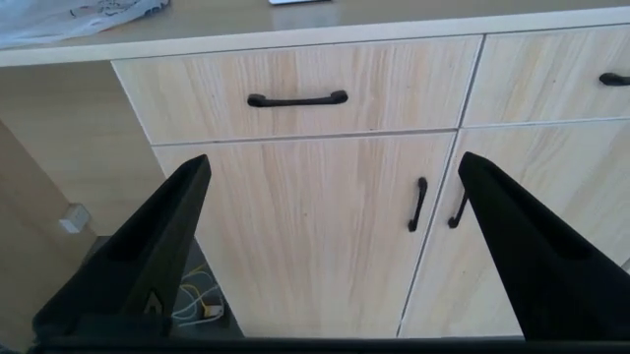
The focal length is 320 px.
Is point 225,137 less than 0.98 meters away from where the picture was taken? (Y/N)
Y.
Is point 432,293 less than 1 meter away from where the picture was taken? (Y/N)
Y.
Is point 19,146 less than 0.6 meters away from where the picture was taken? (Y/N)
N.
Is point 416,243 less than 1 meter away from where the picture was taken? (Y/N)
Y.
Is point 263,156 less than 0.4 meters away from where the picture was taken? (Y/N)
N.
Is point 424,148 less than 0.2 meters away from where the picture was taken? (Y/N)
N.
